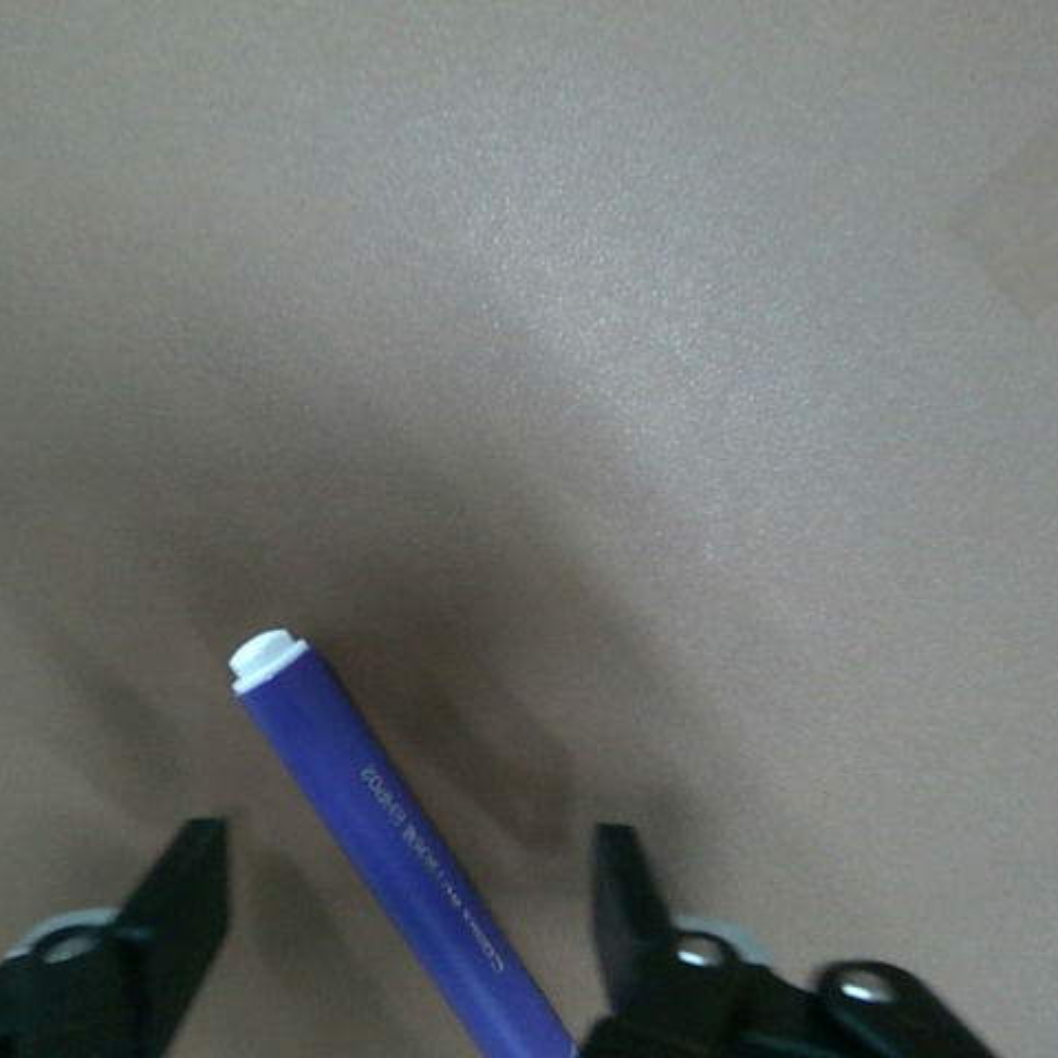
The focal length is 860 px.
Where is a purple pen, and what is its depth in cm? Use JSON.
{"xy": [292, 695], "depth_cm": 14.4}
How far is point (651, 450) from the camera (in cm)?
14.6
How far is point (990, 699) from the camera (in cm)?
15.0
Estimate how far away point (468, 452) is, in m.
0.147
